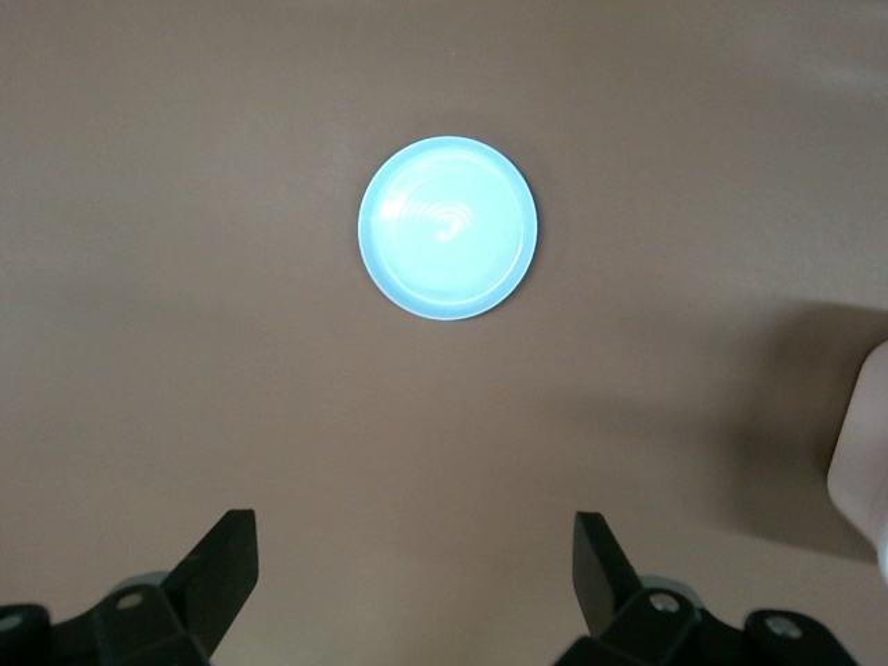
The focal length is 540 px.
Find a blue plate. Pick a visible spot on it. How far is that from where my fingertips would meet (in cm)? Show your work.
Where the fingertips would meet: pixel (414, 542), depth ≈ 16.4 cm
Blue plate: pixel (447, 226), depth ≈ 56.2 cm
Forward = object depth − fingertip depth = 56.2 − 16.4 = 39.8 cm
Right of the fingertips ≈ 0.9 cm
Down from the fingertips ≈ -17.9 cm
Total distance = √(forward² + right² + down²) = √(39.8² + 0.9² + (-17.9)²) = 43.6 cm
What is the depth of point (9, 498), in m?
0.698
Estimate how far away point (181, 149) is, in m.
0.594
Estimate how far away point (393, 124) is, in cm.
55.8
